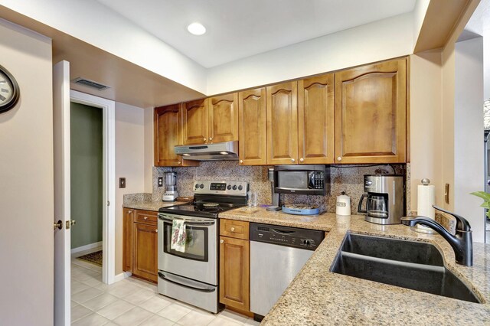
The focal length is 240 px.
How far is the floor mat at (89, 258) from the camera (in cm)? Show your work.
Edges: (77, 257), (102, 257)
Physical span: about 38.9 cm
Span in the image = 102 - 77 = 25 px
Distance from the camera = focal length * physical span / span in the image = 240 * 38.9 / 25 = 373.4 cm
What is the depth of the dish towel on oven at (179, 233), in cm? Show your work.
Edges: (180, 219), (177, 251)
Physical span: about 32.4 cm
Span in the image = sqrt((180 - 177)^2 + (251 - 219)^2) = 32 px
Distance from the camera = focal length * physical span / span in the image = 240 * 32.4 / 32 = 243.0 cm
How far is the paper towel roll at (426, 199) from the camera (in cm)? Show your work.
Edges: (426, 184), (426, 217)
Physical span: about 22.0 cm
Span in the image = 217 - 184 = 33 px
Distance from the camera = focal length * physical span / span in the image = 240 * 22.0 / 33 = 160.0 cm
